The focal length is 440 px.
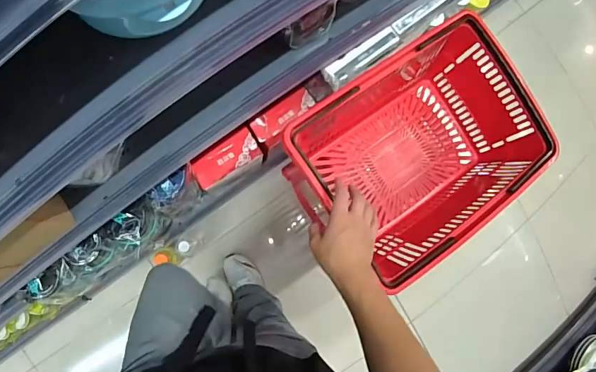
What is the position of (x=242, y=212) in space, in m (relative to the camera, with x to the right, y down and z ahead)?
(-0.171, 0.083, 1.334)

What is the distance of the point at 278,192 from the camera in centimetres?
136.1

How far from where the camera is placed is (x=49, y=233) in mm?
623

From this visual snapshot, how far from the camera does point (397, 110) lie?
3.206ft

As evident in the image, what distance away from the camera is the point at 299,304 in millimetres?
1221

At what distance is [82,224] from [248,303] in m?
0.62

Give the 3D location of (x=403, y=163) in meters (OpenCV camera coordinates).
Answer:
(0.241, -0.055, 0.972)

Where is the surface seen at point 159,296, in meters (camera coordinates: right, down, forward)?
(-0.232, 0.187, 0.696)

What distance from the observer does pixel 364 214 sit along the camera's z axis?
61.8cm

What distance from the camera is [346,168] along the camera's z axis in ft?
3.12

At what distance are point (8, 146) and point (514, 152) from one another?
91.1 cm

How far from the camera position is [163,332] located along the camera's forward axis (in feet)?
2.01

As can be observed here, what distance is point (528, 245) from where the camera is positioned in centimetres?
158.7

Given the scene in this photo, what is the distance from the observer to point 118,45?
0.38 m
